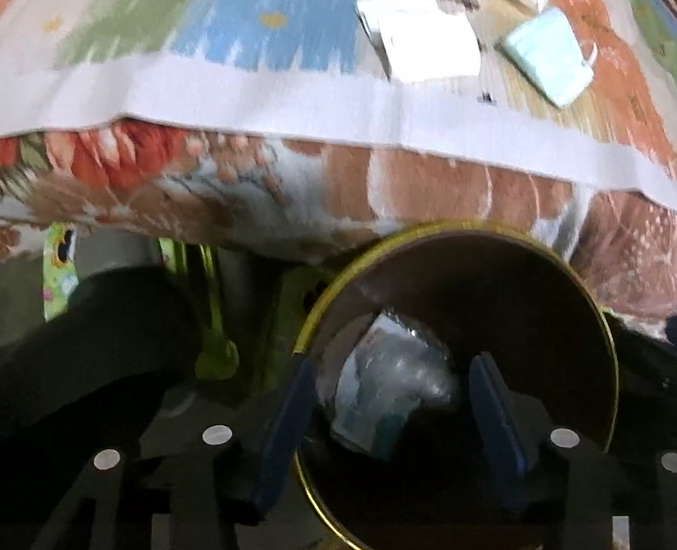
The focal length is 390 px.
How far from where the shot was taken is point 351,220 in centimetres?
24.6

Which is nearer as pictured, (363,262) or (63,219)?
(363,262)

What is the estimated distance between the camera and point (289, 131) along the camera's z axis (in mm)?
203

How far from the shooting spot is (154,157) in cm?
20.6

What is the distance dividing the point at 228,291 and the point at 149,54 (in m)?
0.546

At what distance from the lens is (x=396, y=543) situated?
0.217m

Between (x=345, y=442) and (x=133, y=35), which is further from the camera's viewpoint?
(x=345, y=442)

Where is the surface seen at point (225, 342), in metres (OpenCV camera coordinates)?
(-0.204, 0.120, 0.672)

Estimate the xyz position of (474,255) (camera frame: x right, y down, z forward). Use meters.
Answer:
(0.102, -0.014, 0.279)

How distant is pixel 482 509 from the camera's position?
27.4 centimetres

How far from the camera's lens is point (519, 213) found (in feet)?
0.787

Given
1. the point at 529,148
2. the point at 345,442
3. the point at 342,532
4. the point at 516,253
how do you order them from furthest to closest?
the point at 345,442 > the point at 516,253 > the point at 529,148 > the point at 342,532

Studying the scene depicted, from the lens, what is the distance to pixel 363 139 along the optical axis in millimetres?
208

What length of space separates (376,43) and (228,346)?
581 mm

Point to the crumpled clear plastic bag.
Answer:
(409, 369)

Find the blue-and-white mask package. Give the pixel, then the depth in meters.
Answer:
[368, 423], 0.407 meters

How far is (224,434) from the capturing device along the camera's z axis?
77 millimetres

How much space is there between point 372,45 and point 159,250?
378 mm

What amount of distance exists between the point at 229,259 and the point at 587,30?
0.667 m
